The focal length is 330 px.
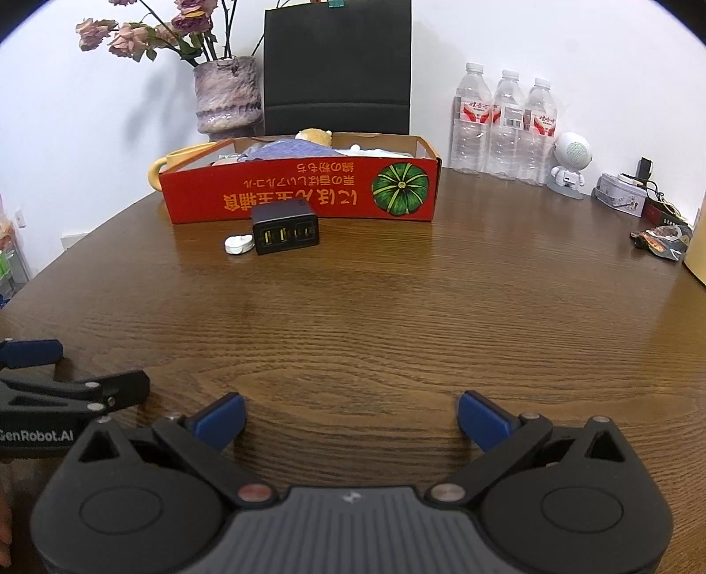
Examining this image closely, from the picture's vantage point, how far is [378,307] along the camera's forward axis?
0.221m

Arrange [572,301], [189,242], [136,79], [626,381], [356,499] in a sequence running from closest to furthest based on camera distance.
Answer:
[356,499] < [626,381] < [572,301] < [189,242] < [136,79]

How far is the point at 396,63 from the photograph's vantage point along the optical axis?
0.398 metres

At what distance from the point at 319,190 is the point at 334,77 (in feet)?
0.905

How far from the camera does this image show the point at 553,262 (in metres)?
0.280

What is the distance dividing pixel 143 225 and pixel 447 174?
1.674 ft

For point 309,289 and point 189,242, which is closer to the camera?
point 309,289

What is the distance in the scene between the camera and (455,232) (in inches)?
12.76

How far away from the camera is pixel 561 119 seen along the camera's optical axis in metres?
0.478

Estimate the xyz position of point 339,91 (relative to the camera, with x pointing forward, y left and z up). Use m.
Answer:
(0.442, 0.025, 0.371)

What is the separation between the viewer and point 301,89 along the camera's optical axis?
44.7 cm

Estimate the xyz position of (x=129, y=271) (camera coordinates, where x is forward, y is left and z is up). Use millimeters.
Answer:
(274, 227, 48)

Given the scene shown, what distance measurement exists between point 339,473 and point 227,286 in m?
0.174

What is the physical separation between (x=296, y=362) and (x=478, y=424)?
106 mm

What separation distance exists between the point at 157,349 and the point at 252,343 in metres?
0.068

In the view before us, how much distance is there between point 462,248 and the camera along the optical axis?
293mm

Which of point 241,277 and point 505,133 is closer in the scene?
point 241,277

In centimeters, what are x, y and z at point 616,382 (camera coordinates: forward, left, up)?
(15.9, -16.9, -4.1)

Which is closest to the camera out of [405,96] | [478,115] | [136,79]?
[405,96]

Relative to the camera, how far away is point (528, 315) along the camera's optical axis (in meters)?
0.215

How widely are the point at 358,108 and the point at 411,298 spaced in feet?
1.317

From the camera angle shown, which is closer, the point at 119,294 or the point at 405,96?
the point at 119,294

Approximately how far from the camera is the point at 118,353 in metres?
0.183
